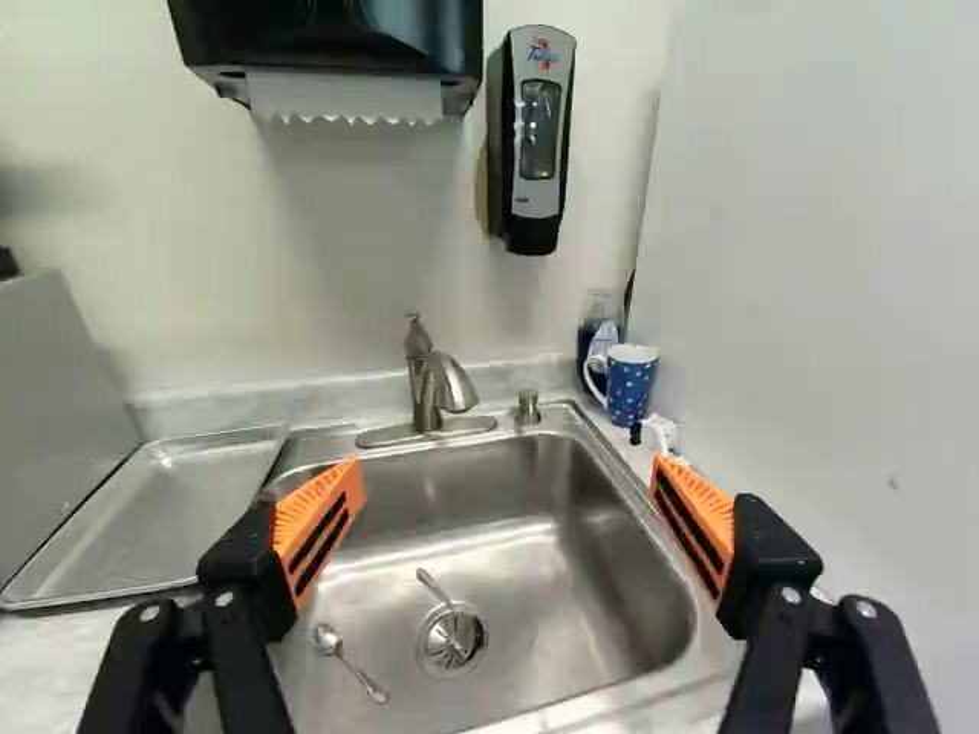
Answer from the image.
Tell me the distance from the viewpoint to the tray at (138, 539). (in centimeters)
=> 46.7 cm
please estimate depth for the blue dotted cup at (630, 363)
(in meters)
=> 0.628 m
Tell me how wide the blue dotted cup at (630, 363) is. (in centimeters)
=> 12.7 cm
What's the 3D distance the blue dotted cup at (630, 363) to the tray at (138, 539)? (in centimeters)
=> 75.6 cm
